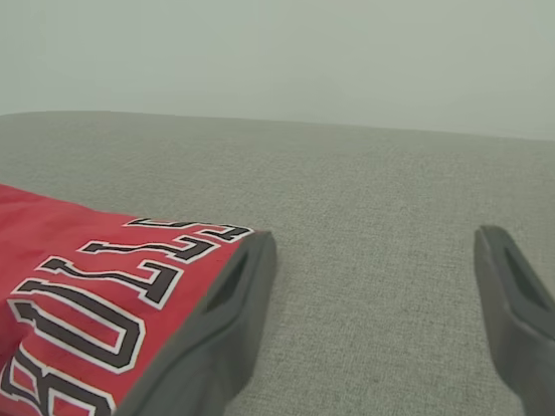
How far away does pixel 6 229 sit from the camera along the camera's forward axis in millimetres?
302

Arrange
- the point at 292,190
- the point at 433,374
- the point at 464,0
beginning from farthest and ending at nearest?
1. the point at 464,0
2. the point at 292,190
3. the point at 433,374

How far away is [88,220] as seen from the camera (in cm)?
31.3

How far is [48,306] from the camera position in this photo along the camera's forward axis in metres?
0.227

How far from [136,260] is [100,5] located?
0.681 m

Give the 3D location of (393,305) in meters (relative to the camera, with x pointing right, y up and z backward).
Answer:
(0.063, -0.054, -0.268)

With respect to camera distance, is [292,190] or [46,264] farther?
[292,190]

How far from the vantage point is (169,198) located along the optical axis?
43.0 centimetres

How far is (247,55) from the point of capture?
741 mm

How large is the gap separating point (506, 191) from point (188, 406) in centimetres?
34.1

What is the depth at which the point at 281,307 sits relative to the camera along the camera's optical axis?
28.5cm

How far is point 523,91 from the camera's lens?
57.9 cm

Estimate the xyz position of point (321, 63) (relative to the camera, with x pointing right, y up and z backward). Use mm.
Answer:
(61, 202, -693)

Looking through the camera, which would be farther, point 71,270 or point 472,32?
point 472,32

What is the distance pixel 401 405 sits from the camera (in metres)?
0.217

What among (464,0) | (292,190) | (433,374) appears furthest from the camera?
(464,0)

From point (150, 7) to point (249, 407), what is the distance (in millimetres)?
692

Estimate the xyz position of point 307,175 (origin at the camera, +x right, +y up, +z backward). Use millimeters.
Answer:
(25, 28, -429)

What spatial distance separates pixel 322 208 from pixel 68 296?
19.0cm

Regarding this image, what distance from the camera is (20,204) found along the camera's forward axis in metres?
0.322

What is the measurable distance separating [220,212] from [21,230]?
0.134m

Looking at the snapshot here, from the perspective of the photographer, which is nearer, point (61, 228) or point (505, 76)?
point (61, 228)

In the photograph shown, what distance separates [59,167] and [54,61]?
1.548ft
